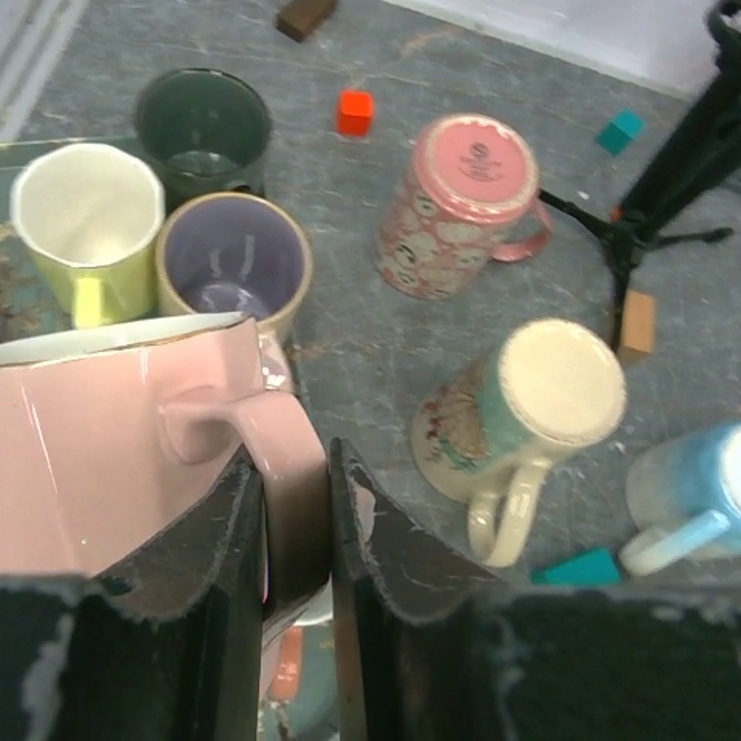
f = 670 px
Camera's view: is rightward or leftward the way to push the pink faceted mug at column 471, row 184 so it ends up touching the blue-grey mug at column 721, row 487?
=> rightward
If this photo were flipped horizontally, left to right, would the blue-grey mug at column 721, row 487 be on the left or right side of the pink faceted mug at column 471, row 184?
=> left
